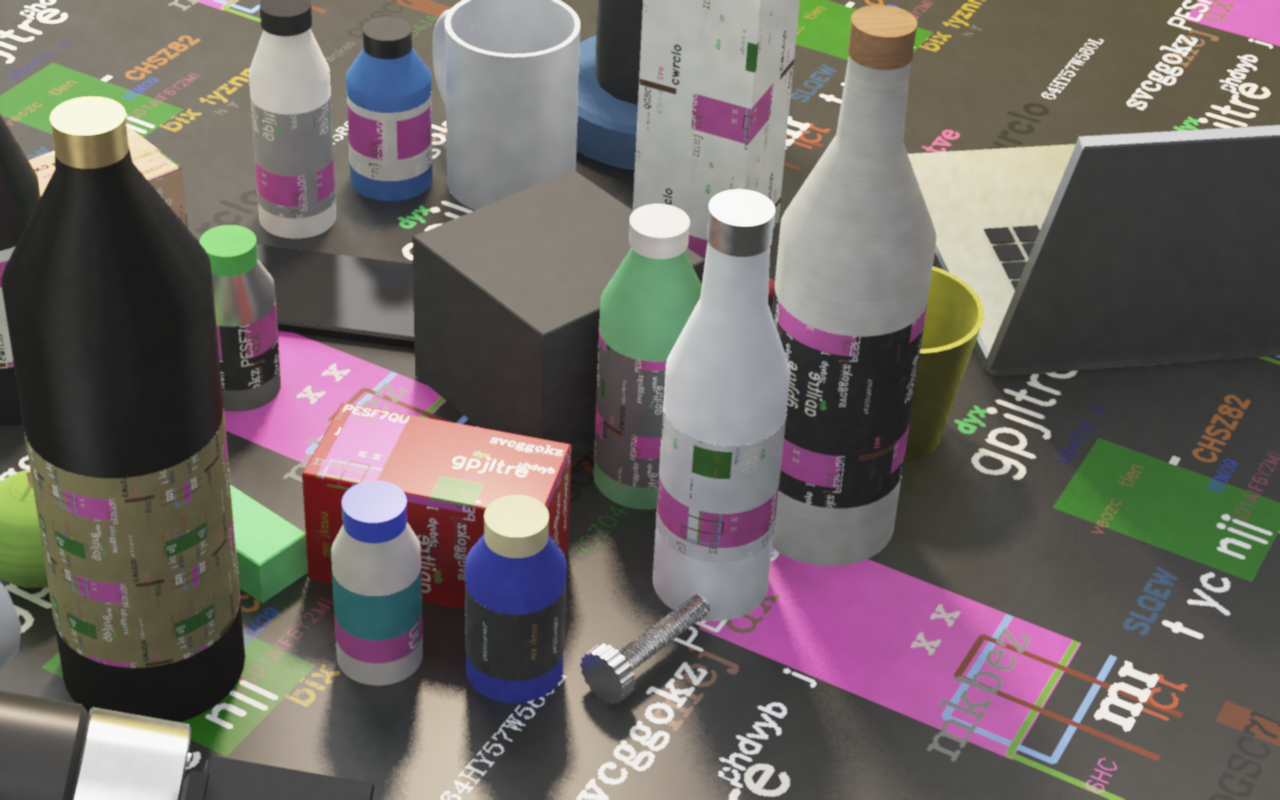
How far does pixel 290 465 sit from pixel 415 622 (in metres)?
0.176

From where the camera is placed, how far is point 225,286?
48.74 inches

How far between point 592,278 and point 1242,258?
0.360 meters

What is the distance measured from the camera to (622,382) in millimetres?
1185

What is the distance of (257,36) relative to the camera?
1613 millimetres

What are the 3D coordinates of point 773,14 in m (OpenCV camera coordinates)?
(0.077, -0.221, 1.321)

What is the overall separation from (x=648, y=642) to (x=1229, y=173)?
1.281 ft

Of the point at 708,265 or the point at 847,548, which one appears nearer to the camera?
the point at 708,265

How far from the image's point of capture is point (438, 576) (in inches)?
45.46

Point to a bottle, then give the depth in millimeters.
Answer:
[292,124], 1369 millimeters

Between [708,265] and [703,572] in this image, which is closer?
[708,265]

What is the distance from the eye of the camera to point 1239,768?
1.103 m

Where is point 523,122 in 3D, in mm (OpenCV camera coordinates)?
(-71, -170, 1407)

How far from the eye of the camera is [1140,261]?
49.44 inches

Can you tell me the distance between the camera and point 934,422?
1.258m

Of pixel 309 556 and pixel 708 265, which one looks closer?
pixel 708 265

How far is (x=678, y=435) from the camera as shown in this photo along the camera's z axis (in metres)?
1.106

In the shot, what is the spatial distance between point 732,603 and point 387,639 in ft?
0.585
